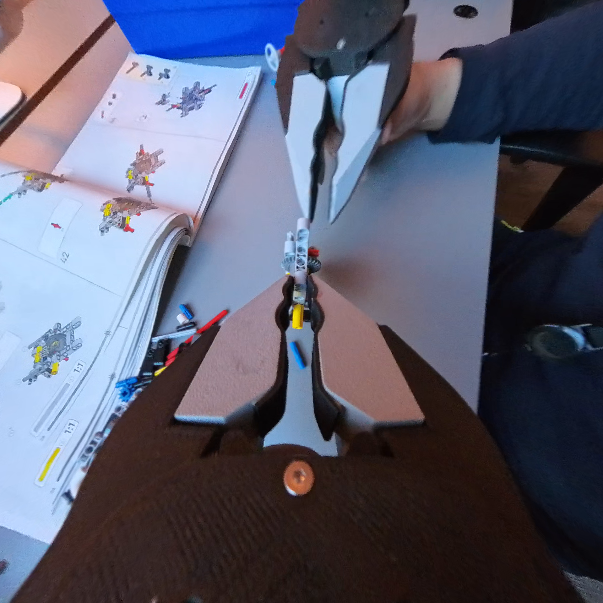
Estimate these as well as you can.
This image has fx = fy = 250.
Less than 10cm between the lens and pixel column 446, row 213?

No.

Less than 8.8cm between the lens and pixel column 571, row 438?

No.

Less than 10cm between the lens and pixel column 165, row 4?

No.

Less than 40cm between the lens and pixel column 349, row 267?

Yes.

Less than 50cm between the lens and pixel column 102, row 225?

Yes.

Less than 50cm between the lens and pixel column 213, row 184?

Yes.

